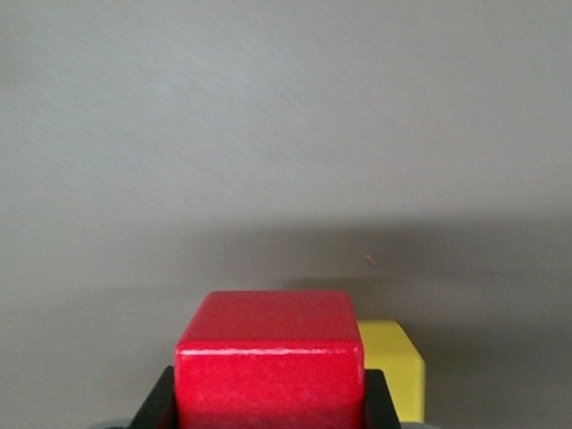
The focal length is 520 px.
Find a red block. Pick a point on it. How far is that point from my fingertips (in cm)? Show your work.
Where the fingertips would meet: at (273, 395), depth ~ 16.4 cm
Red block: at (267, 361), depth ~ 13.4 cm
Forward = object depth - fingertip depth = 13.4 - 16.4 = -3.0 cm
Right of the fingertips ~ 0.0 cm
Down from the fingertips ~ -2.0 cm
Straight-line distance = sqrt(forward**2 + right**2 + down**2) = sqrt((-3.0)**2 + 0.0**2 + (-2.0)**2) = 3.6 cm
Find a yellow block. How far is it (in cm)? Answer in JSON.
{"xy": [390, 351], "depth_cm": 21.5}
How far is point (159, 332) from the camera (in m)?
0.264
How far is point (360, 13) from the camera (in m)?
0.254
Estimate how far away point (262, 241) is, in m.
0.262
